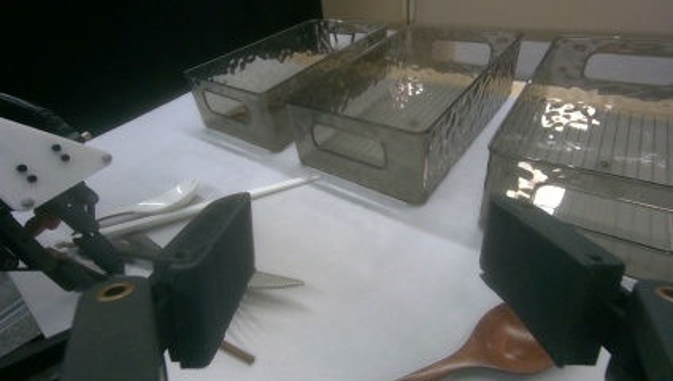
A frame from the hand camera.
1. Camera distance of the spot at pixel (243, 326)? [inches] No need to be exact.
10 inches
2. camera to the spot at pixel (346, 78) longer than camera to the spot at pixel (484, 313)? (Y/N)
Y
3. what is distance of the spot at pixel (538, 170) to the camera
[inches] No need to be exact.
9 inches
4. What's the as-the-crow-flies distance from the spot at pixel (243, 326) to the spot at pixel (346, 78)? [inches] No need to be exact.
12 inches
